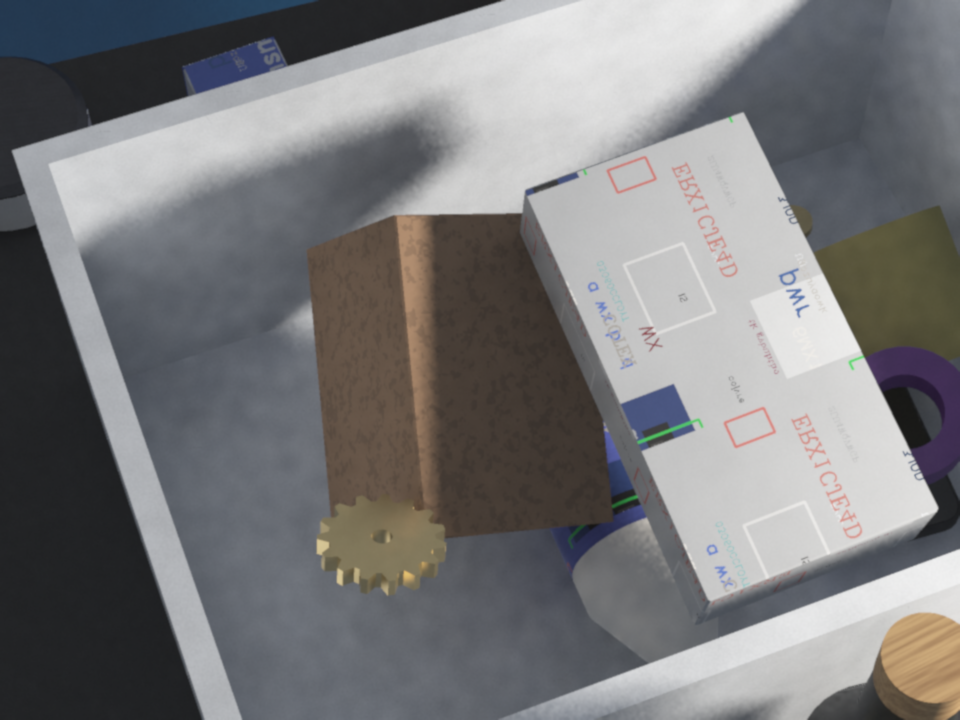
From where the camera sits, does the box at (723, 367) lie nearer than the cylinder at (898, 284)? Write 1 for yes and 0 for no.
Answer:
1
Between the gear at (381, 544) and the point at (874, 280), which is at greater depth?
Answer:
the point at (874, 280)
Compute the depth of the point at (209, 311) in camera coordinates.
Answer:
95.4 cm
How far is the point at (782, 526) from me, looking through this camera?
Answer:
76.0 cm
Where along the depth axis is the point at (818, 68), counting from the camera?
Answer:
97.6 cm
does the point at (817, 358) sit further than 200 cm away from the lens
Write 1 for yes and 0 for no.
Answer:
0
